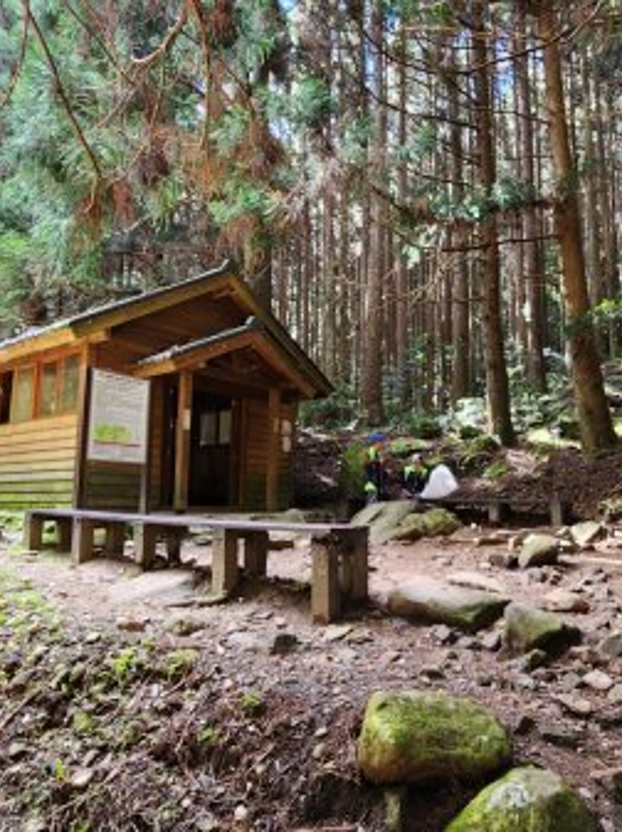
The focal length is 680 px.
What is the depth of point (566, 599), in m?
4.527
